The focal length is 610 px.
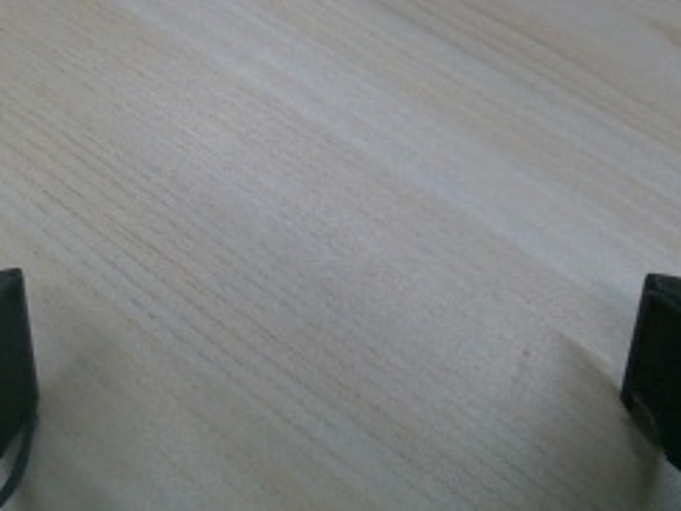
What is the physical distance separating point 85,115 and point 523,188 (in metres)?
0.09

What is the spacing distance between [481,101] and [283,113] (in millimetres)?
41

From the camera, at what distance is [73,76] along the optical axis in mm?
123

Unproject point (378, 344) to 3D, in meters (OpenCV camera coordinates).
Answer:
(0.006, 0.015, 0.104)

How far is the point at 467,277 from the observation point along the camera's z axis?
0.11m

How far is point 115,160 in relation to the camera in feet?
0.38

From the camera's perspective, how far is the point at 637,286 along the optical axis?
0.374 feet

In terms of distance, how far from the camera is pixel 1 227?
10.6 cm

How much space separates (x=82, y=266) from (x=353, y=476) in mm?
59

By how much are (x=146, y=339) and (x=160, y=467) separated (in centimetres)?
2.1

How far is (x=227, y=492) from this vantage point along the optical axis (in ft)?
0.30

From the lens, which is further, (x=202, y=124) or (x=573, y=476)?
(x=202, y=124)

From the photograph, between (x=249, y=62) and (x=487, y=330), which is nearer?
(x=487, y=330)

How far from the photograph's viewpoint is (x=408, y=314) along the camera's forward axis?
107mm

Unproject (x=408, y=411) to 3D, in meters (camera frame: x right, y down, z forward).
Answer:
(0.011, 0.025, 0.100)

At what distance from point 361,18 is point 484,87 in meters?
0.03

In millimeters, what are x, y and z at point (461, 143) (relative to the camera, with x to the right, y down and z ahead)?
(24, -22, 124)

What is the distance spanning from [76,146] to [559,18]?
11.0 cm

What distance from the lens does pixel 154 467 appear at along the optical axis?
9.2 centimetres

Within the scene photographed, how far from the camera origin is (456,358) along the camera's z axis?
0.10 m

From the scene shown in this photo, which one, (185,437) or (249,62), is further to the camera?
(249,62)
